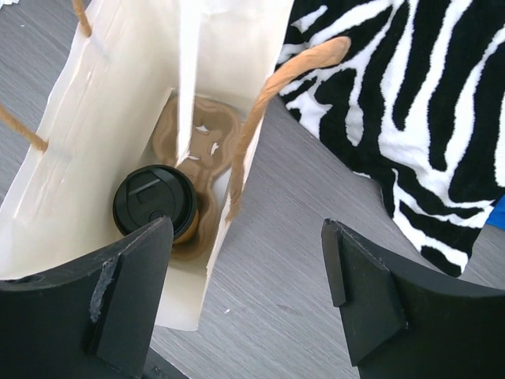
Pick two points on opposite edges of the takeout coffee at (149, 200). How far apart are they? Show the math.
True size ~ 8.4 cm
Edges: (114, 196), (196, 206)
Size in pixels = sqrt((196 - 114)**2 + (206 - 196)**2) = 83 px
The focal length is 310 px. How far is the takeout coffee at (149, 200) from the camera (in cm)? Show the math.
Depth = focal length * true size / size in pixels = 310 * 8.4 / 83 = 31.4 cm
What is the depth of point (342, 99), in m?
0.396
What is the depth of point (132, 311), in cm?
10.3
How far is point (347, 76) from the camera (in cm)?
37.1
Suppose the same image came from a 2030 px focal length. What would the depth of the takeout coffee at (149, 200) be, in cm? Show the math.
Depth = focal length * true size / size in pixels = 2030 * 8.4 / 83 = 205.4 cm
